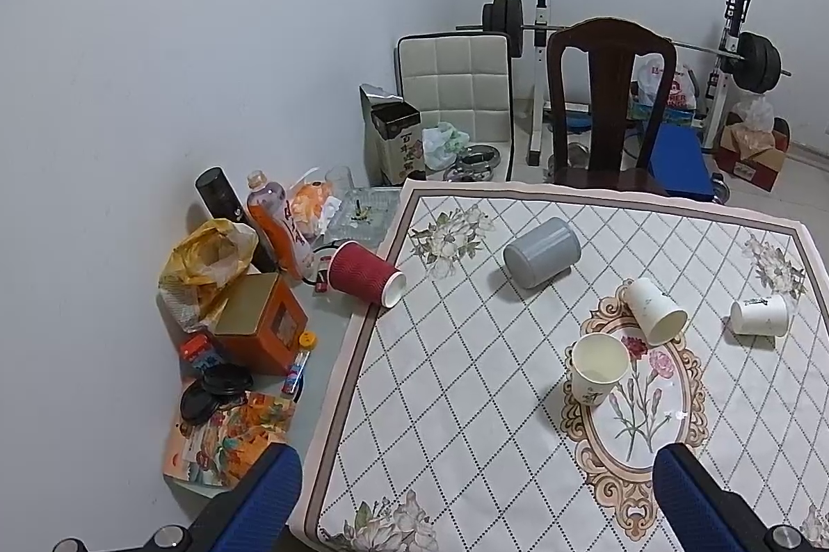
Could a parallel gripper set to 40 millimetres close around the red paper cup seen at [361, 274]? Return a boolean.
=> False
What does the grey cup seen at [546, 249] measure across in mm? Just the number.
=> 80
What is the longest dimension of the grey cup seen at [546, 249] in mm? Just the number.
=> 119
Estimate the distance from the camera to the red paper cup seen at [361, 274]. In mm, please. Just the number.
=> 648
How big is the red paper cup seen at [361, 274] along its longest side in mm? Just the number.
=> 132
